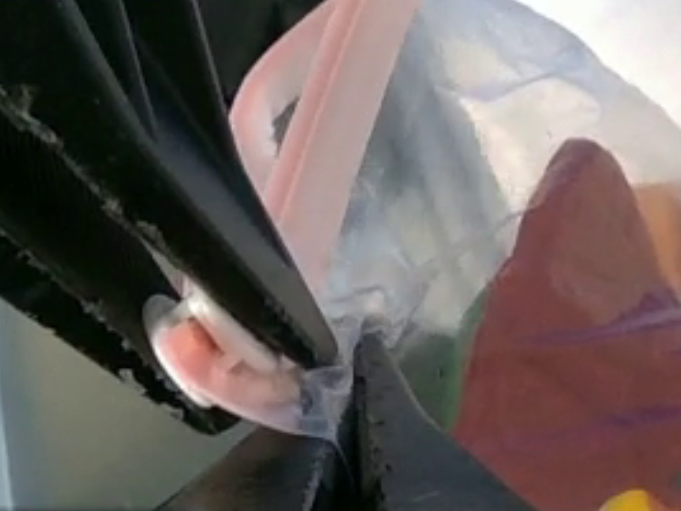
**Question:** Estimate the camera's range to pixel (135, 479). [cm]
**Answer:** 68.0 cm.

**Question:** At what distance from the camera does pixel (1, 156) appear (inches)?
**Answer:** 4.1 in.

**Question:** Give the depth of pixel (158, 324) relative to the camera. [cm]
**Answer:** 11.6 cm.

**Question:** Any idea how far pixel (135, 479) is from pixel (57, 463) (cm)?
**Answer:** 11.0 cm.

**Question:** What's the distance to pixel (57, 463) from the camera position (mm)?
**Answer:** 759 mm.

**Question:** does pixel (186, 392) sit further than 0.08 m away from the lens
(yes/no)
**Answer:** Yes.

